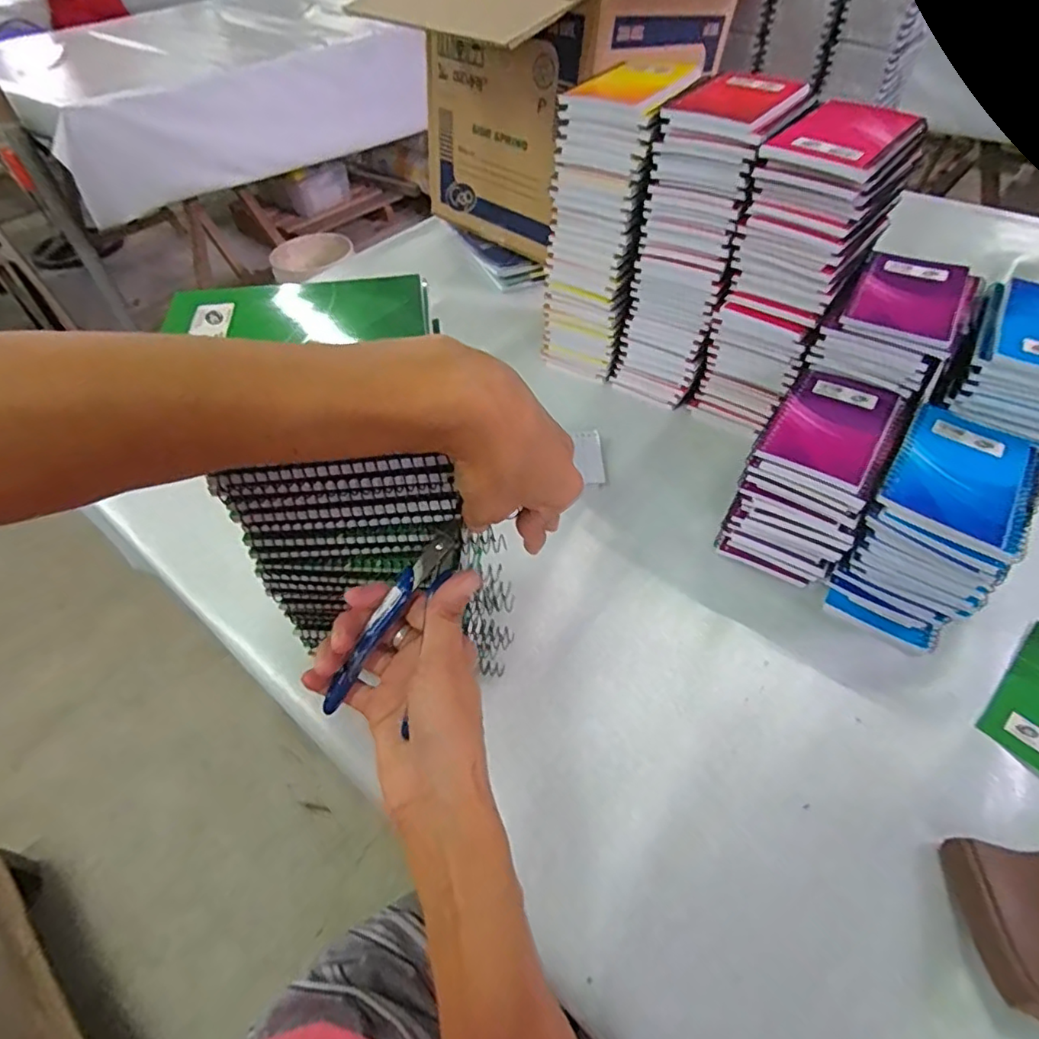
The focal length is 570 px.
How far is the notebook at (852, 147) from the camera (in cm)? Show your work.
Opposite edges: (760, 157), (924, 122)
Real size ~ 13.2 cm
Apparent size = sqrt((924 - 760)**2 + (157 - 122)**2) = 168 px
Depth = focal length * real size / apparent size = 570 * 13.2 / 168 = 44.8 cm
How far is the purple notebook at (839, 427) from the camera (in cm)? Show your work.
Opposite edges: (780, 406), (893, 450)
Real size ~ 10.1 cm
Apparent size = sqrt((893 - 780)**2 + (450 - 406)**2) = 121 px
Depth = focal length * real size / apparent size = 570 * 10.1 / 121 = 47.6 cm
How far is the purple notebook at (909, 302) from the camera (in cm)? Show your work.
Opposite edges: (853, 288), (968, 312)
Real size ~ 10.1 cm
Apparent size = sqrt((968 - 853)**2 + (312 - 288)**2) = 117 px
Depth = focal length * real size / apparent size = 570 * 10.1 / 117 = 49.2 cm
